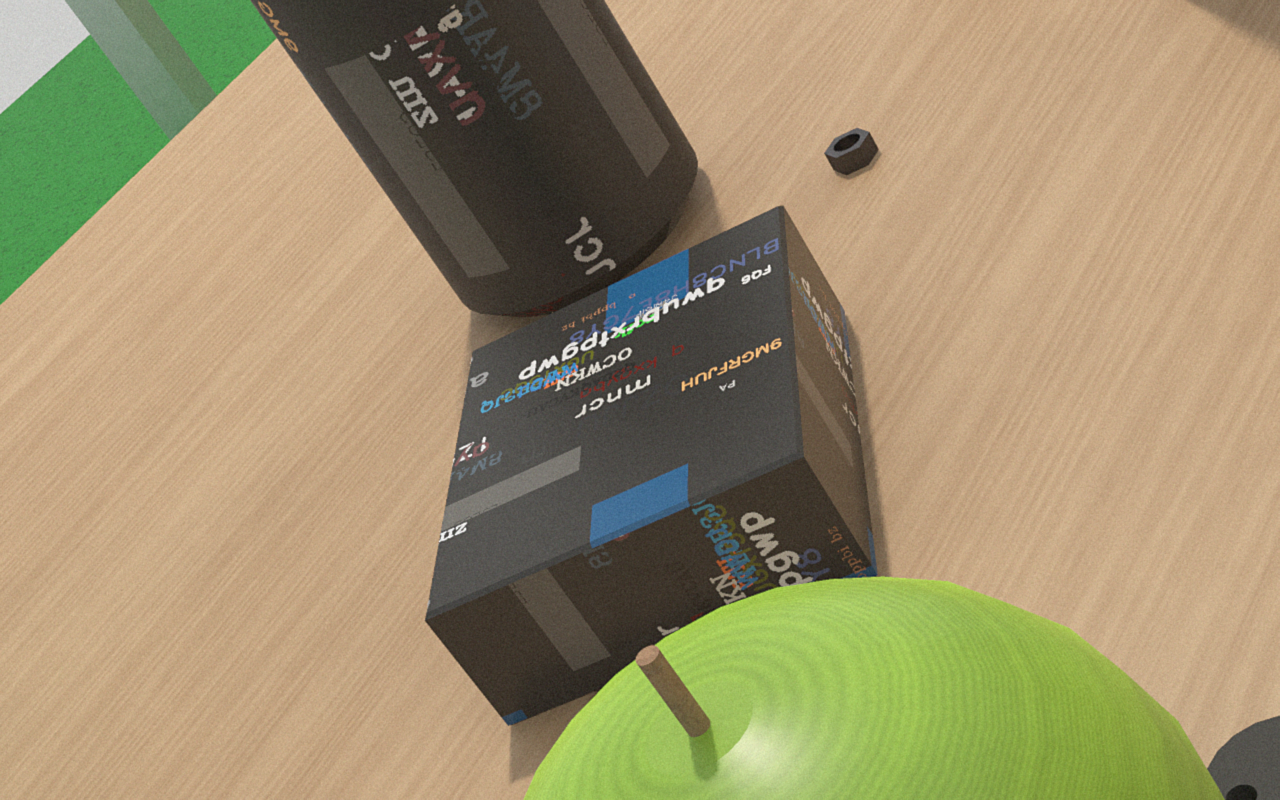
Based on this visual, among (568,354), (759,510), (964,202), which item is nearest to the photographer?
(759,510)

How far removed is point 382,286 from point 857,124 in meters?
0.141

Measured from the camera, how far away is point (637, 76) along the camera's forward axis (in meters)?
0.441

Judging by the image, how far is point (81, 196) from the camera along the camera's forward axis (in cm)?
388.7

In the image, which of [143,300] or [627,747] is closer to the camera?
[627,747]

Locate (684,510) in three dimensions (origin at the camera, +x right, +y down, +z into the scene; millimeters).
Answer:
(7, 17, 308)

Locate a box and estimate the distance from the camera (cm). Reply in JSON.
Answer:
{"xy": [649, 467], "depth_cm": 32.1}

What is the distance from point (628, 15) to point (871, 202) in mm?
189

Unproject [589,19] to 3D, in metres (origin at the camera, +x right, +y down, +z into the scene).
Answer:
(-0.011, -0.083, 0.428)

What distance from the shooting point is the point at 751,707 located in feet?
0.608

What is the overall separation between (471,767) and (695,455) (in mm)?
67

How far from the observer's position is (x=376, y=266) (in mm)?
530

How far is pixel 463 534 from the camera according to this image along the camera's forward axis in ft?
1.101

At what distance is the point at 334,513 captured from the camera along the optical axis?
0.430 metres

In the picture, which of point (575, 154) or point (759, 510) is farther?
point (575, 154)

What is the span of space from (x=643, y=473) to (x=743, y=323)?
38 millimetres

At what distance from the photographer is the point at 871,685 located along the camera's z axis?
0.599 feet

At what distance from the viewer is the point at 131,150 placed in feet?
12.997
